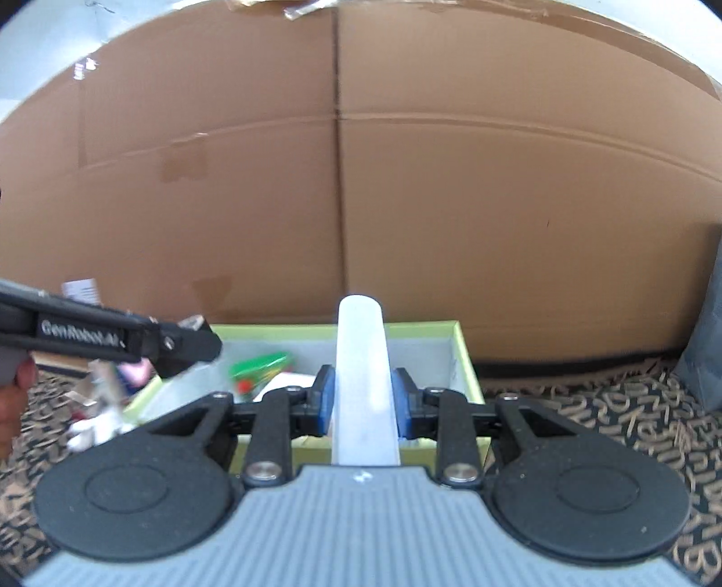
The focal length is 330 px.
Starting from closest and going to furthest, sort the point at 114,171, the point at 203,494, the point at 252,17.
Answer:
the point at 203,494 → the point at 252,17 → the point at 114,171

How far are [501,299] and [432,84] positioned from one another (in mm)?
271

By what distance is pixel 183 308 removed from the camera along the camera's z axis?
40.3 cm

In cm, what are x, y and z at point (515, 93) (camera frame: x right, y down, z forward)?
(18.6, -23.8, 30.5)

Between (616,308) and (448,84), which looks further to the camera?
(616,308)

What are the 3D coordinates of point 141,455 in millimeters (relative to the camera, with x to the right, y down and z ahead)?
(-43, 31, 54)

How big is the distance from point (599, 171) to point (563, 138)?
0.070 m

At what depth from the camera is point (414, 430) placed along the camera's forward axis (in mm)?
95

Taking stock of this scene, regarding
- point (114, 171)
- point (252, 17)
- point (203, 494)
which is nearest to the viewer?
point (203, 494)

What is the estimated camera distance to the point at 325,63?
30.3cm

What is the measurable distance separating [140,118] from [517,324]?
1.829 ft

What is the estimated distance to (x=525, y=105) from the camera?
310 mm

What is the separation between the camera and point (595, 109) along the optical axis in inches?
11.72

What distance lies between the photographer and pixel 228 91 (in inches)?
12.29

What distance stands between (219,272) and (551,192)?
417 millimetres

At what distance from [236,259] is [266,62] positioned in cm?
23.5

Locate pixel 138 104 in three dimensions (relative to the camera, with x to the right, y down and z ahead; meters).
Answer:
(-0.269, -0.245, 0.307)

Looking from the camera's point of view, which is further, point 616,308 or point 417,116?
point 616,308

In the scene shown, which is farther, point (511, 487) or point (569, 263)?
point (569, 263)

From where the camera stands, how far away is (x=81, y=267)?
37.6 centimetres

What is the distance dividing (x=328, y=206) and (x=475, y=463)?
338 millimetres

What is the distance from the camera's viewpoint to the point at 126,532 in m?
0.034

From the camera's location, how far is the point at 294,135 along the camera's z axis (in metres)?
0.334
